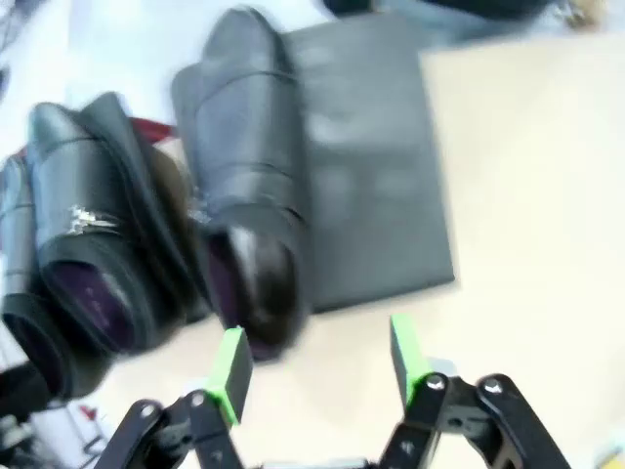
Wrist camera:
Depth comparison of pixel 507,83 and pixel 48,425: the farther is pixel 48,425.
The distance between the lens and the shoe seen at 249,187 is 206 millimeters.
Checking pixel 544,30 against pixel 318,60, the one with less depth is pixel 318,60.
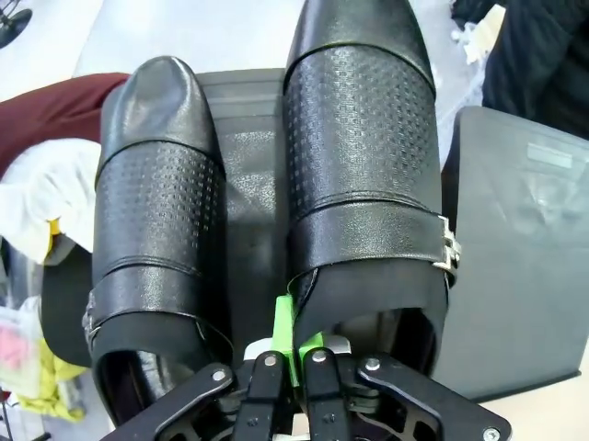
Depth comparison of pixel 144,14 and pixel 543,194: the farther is pixel 144,14.
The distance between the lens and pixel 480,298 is 234 millimeters.
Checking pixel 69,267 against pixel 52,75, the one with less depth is pixel 69,267.
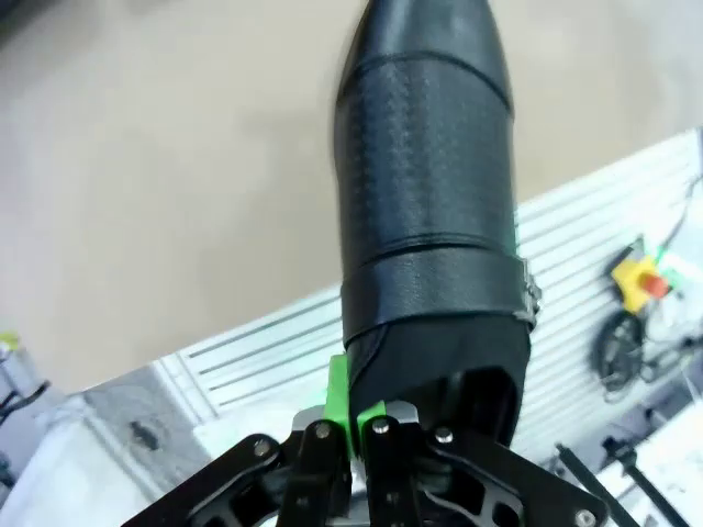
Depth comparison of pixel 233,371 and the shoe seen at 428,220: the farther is pixel 233,371.
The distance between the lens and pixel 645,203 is 569 millimeters.
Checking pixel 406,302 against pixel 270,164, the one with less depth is pixel 406,302.
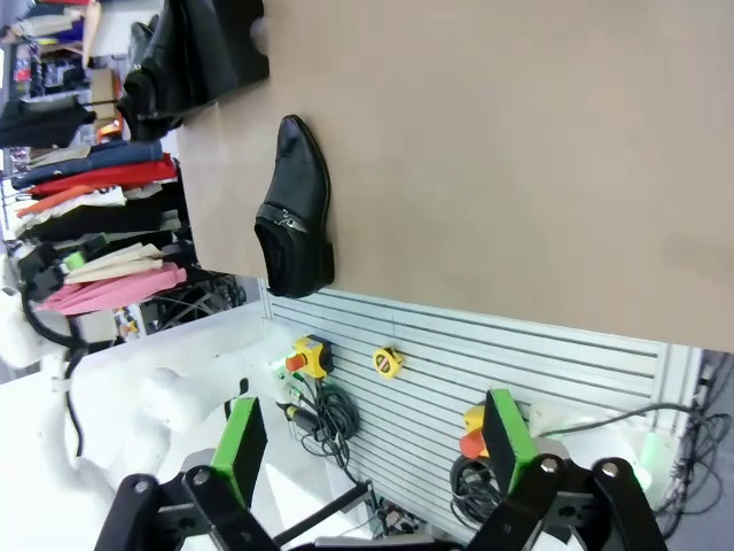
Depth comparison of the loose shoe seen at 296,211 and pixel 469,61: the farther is the loose shoe seen at 296,211.
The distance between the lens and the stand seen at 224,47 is 581 millimeters.
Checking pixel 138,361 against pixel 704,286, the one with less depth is pixel 704,286.
